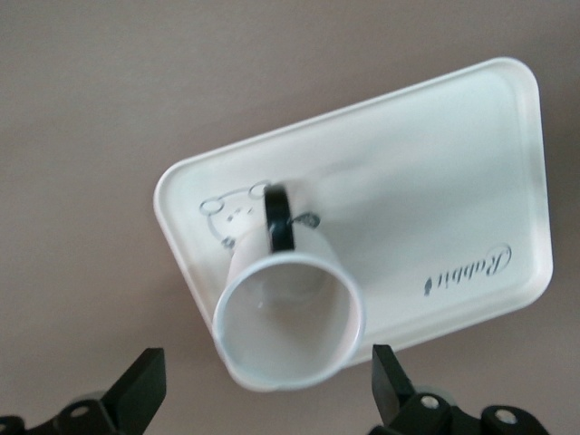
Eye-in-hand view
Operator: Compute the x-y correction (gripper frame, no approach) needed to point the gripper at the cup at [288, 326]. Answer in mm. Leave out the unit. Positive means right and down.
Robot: 7, 34
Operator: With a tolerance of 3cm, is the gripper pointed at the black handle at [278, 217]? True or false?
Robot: false
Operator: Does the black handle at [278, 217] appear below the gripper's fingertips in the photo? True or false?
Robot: false
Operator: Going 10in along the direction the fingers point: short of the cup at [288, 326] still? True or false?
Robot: false
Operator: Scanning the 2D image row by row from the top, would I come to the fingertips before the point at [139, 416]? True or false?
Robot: true
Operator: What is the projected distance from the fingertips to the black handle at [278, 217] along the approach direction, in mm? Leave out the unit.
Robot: 55
